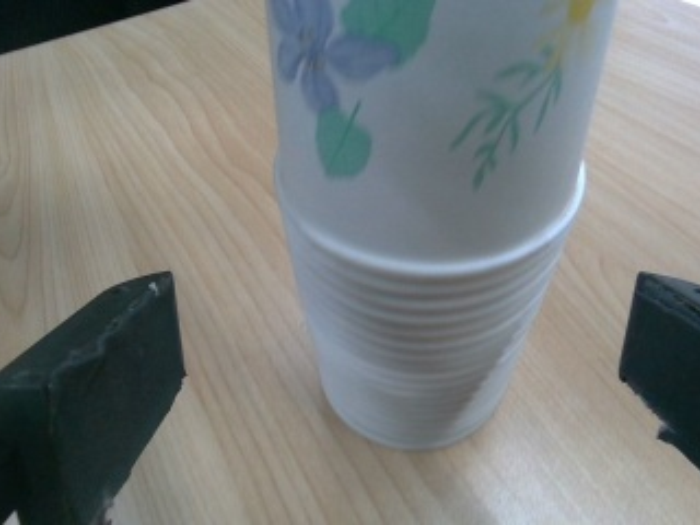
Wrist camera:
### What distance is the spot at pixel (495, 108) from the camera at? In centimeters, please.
Roughly 7 cm from the viewpoint.

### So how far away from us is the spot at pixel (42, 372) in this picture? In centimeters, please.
The depth is 6 cm.

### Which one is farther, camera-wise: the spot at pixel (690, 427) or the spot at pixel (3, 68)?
The spot at pixel (3, 68), by depth.

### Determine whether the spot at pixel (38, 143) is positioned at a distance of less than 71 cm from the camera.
Yes.

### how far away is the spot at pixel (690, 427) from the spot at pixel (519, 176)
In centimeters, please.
It's about 5 cm.

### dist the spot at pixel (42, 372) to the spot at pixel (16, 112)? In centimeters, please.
The distance is about 36 cm.

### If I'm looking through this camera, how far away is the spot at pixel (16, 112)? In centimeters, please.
34 cm from the camera.

